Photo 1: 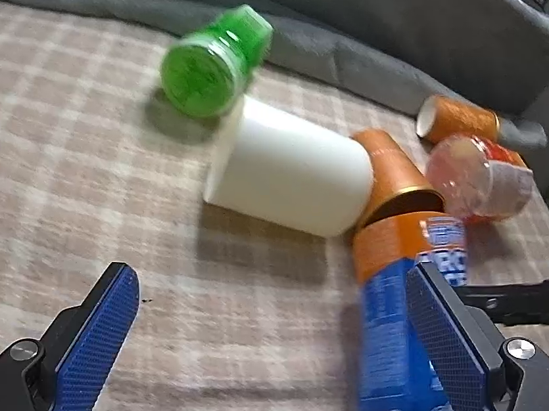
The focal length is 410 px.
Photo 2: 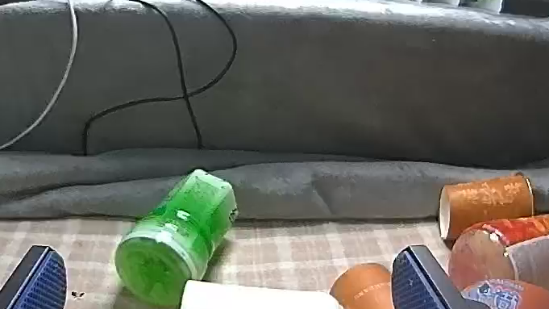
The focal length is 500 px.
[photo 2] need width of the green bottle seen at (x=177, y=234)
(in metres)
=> 0.059
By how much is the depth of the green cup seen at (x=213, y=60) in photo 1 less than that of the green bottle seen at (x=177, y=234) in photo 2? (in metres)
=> 0.059
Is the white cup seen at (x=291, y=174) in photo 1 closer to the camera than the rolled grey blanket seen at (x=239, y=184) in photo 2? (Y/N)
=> Y.
